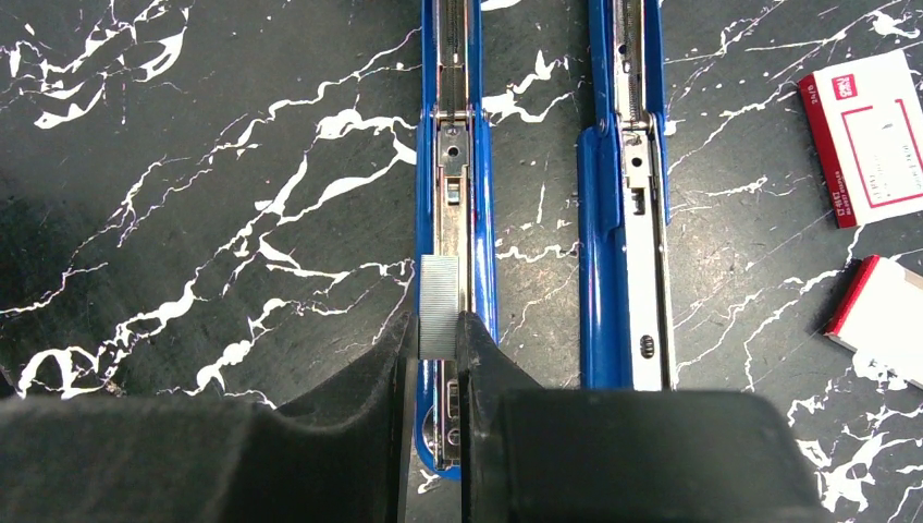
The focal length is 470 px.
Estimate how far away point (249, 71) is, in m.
0.215
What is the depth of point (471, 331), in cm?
12.1
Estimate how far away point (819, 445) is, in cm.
19.9
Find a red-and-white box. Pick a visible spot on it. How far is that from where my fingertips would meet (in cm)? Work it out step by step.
Where the fingertips would meet: at (437, 322), depth ≈ 14.9 cm
Red-and-white box: at (863, 109), depth ≈ 19.8 cm
Forward = object depth - fingertip depth = 19.8 - 14.9 = 4.9 cm
Right of the fingertips ≈ 17.8 cm
Down from the fingertips ≈ -8.4 cm
Distance = √(forward² + right² + down²) = √(4.9² + 17.8² + (-8.4)²) = 20.3 cm
